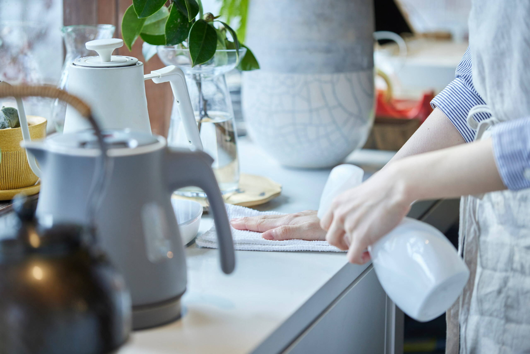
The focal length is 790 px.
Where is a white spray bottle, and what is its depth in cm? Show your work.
Location: (408, 257)
Edge pixels: (330, 172), (450, 304)
Size in the image = √((450 - 330)² + (304 - 172)²) = 178 px
Real size ≈ 20.1 cm
Distance from the camera = focal length · real size / size in the image = 790 · 20.1 / 178 = 89.2 cm
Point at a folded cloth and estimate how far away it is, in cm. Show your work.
Location: (256, 239)
Edge pixels: (198, 237), (341, 250)
Size in the image = √((341 - 198)² + (250 - 237)²) = 144 px
Real size ≈ 20.5 cm
Distance from the camera = focal length · real size / size in the image = 790 · 20.5 / 144 = 112.5 cm
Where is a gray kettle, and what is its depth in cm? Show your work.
Location: (131, 209)
Edge pixels: (65, 134), (185, 290)
Size in the image = √((185 - 65)² + (290 - 134)²) = 197 px
Real size ≈ 21.1 cm
Distance from the camera = focal length · real size / size in the image = 790 · 21.1 / 197 = 84.6 cm
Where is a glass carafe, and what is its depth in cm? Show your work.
Location: (208, 113)
Edge pixels: (187, 49), (222, 192)
Size in the image = √((222 - 187)² + (192 - 49)²) = 147 px
Real size ≈ 25.1 cm
Distance from the camera = focal length · real size / size in the image = 790 · 25.1 / 147 = 134.9 cm
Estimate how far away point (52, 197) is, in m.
0.84
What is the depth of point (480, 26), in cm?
103.4
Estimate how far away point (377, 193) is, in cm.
90.6
